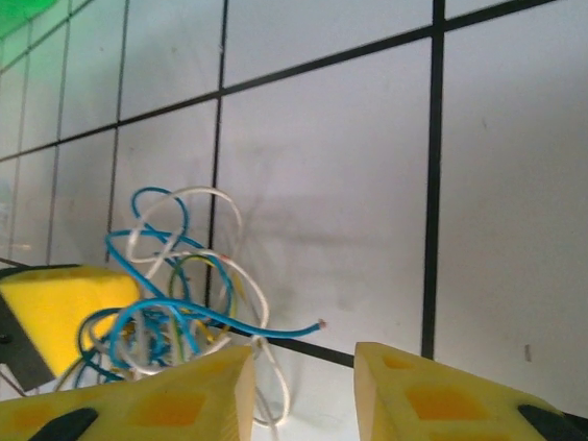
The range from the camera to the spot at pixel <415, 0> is 0.12 m.
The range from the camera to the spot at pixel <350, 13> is 0.14 m.
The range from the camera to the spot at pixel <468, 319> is 0.11 m.
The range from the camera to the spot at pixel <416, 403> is 0.07 m.
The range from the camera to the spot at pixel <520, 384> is 0.10 m.
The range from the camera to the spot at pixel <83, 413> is 0.06 m.
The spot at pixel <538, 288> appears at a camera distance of 0.10 m.
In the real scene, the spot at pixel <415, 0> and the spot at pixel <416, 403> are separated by 0.11 m, point to point.
